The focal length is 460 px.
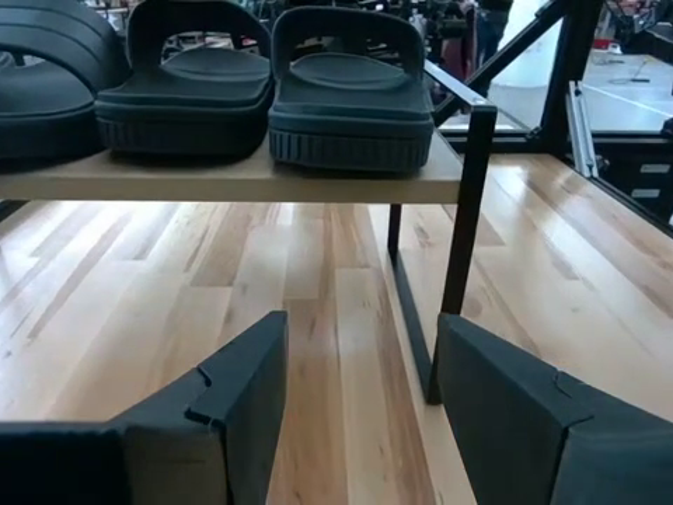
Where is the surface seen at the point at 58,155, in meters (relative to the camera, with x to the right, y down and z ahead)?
(-0.135, -0.047, 0.216)

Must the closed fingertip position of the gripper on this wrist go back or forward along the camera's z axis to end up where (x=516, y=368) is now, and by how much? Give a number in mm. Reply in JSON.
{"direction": "back", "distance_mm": 33}

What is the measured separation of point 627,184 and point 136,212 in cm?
75.6

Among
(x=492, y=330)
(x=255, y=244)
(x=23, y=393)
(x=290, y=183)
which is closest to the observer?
(x=290, y=183)

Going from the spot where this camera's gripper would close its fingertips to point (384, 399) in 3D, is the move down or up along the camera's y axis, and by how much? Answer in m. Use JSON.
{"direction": "down", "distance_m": 0.073}

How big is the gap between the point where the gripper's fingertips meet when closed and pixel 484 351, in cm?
3.3

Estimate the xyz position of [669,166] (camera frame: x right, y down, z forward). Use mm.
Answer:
(542, -140, 742)

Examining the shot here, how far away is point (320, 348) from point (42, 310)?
229 millimetres

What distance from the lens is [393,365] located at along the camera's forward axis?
31.5cm

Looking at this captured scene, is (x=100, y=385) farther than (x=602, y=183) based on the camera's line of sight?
No

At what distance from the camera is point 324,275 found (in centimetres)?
41.3

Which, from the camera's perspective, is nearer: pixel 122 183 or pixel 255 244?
pixel 122 183

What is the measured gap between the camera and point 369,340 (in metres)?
0.34

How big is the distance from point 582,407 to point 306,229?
17.17 inches

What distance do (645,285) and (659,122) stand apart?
1.961ft

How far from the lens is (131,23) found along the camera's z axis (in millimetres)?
292

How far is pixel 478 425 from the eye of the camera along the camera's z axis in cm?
8.3

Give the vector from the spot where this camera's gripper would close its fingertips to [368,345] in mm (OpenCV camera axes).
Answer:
(15, 48, 222)

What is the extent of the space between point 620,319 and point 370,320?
0.20 meters

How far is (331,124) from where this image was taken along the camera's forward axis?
0.18 meters

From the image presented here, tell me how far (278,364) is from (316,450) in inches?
7.37

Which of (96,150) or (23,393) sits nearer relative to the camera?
(96,150)

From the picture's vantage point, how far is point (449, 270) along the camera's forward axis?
23.3 cm

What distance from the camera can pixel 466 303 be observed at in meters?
0.38

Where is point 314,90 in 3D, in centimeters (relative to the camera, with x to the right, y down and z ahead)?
(-1.1, -7.8, 21.9)

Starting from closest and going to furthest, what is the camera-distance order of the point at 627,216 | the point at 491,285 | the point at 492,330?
the point at 492,330
the point at 491,285
the point at 627,216

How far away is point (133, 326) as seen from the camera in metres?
0.35
